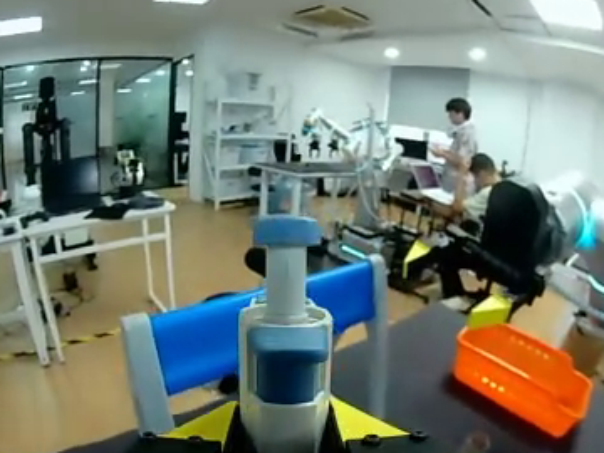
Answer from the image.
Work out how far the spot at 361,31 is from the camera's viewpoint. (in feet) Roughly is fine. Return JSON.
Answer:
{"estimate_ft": 14}
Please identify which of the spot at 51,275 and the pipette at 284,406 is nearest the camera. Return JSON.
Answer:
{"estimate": "pipette at 284,406"}
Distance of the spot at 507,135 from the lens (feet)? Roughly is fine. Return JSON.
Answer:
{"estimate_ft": 15}
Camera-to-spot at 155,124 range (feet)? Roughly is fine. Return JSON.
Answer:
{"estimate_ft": 18}
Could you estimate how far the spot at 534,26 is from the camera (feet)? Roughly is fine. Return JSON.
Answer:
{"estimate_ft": 9}
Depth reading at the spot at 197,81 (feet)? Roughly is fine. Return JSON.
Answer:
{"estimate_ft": 15}
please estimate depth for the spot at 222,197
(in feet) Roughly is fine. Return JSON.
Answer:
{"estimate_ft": 16}
